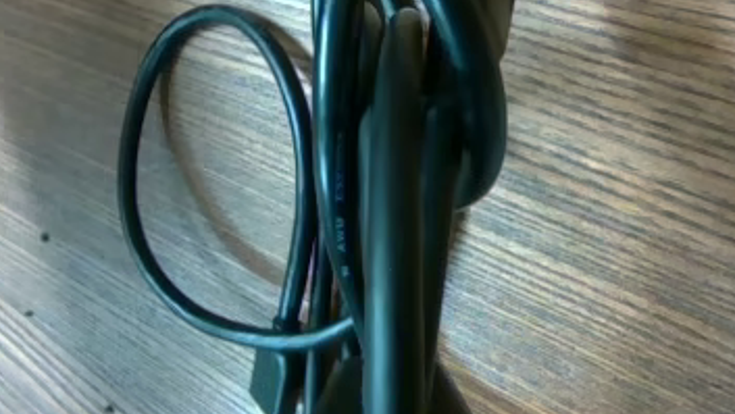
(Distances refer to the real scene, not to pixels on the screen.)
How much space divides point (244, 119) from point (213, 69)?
18 millimetres

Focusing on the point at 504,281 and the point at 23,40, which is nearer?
the point at 504,281

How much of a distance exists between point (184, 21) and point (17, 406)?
0.184 metres

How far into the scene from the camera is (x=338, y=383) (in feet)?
0.280

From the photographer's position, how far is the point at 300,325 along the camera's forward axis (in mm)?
187

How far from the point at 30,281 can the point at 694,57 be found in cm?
24.3

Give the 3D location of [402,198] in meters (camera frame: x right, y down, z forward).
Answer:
(0.004, -0.001, 0.073)

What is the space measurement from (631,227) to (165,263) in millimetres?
145

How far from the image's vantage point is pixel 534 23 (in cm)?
14.2

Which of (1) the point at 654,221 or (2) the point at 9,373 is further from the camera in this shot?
(2) the point at 9,373

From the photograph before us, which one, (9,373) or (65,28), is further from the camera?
(9,373)

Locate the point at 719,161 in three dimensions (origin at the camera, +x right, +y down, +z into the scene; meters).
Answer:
(0.068, -0.009, 0.127)

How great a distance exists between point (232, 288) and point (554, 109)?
11.1 cm

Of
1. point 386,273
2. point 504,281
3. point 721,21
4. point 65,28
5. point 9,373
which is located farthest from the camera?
point 9,373

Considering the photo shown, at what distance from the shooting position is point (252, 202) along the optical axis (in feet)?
0.640

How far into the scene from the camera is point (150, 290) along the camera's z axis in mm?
226

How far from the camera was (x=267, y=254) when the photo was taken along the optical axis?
0.641 feet

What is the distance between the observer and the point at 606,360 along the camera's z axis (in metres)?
0.147

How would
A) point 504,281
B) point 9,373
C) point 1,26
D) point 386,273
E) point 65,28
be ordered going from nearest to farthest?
1. point 386,273
2. point 504,281
3. point 65,28
4. point 1,26
5. point 9,373

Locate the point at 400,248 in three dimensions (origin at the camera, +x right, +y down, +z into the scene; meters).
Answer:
(0.004, 0.004, 0.071)

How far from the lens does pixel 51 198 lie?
0.814ft

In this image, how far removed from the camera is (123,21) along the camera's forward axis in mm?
213

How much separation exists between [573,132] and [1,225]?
228 millimetres
